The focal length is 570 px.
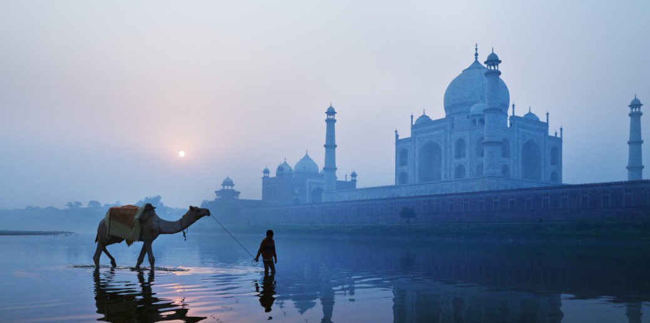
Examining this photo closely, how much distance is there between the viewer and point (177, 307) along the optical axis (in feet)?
26.4

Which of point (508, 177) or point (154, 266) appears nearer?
point (154, 266)

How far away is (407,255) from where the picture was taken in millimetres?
22500

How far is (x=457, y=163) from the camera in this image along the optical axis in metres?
64.9

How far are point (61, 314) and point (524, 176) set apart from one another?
63608 millimetres

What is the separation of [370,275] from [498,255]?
429 inches

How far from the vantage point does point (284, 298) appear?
914cm

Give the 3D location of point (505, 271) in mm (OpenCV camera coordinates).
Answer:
(4691, 2853, 14891)

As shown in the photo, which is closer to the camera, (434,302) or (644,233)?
(434,302)

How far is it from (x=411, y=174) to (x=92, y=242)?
1664 inches

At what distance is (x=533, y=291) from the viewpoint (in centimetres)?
1056

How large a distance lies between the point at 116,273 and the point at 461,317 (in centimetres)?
860

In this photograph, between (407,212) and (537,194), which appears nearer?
(537,194)

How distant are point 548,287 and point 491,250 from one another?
53.4ft

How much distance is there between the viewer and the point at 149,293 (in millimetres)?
9445

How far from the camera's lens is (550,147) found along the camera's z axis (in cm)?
6762

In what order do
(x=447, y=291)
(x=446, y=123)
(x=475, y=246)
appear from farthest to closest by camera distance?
(x=446, y=123) → (x=475, y=246) → (x=447, y=291)

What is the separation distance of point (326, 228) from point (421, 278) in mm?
48200

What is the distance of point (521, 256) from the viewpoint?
866 inches

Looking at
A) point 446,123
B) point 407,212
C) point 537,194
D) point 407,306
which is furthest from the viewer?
point 446,123

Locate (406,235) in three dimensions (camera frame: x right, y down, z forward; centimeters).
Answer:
(700, 630, 4912)

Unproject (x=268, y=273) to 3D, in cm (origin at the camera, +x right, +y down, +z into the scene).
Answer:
(-124, 244, 1252)

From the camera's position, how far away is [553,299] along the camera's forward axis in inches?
375
